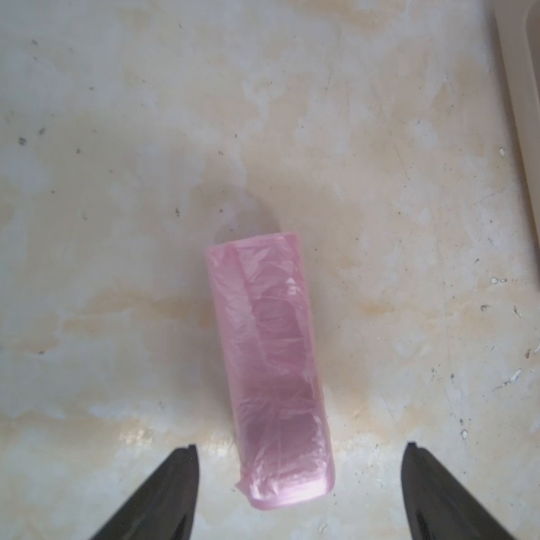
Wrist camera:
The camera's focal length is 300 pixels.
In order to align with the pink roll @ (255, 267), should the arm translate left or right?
Left

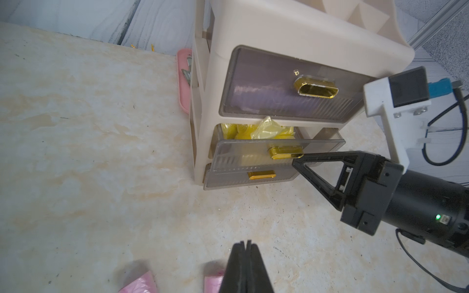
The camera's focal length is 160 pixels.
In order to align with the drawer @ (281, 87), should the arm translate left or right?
Right

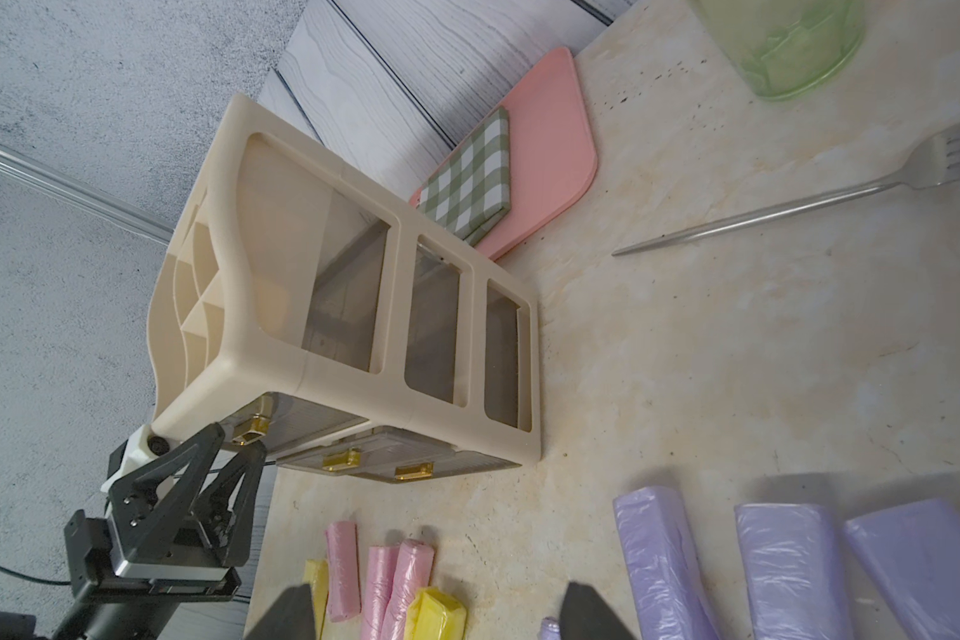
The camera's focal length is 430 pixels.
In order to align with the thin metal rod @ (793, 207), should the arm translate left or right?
Right

